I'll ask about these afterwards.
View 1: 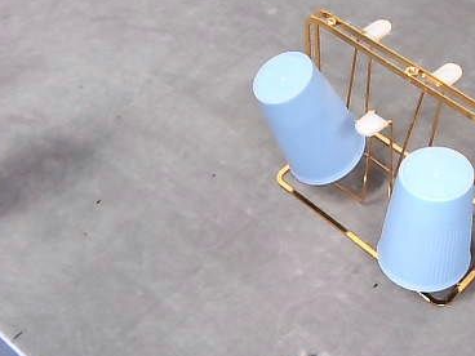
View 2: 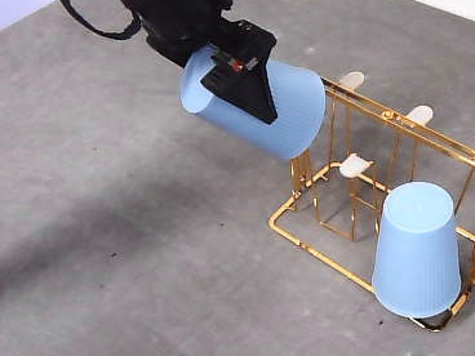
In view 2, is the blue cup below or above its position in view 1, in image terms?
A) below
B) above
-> A
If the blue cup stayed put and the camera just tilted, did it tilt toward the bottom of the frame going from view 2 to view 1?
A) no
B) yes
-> B
